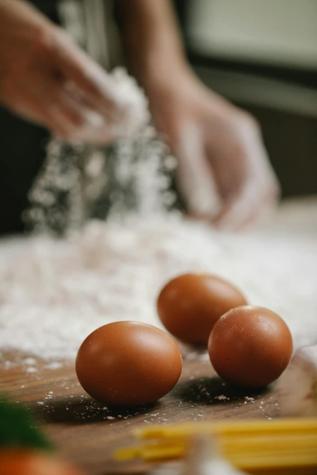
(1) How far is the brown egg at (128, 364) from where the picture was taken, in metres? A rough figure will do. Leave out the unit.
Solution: 0.40
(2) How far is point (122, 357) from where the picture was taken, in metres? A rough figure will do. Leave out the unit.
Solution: 0.40
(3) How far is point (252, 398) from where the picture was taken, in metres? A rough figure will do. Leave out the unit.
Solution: 0.41
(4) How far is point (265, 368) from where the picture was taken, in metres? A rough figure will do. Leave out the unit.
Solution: 0.41
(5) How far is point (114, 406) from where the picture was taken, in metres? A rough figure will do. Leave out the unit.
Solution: 0.40
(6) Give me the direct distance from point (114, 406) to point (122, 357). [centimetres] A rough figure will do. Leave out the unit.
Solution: 3
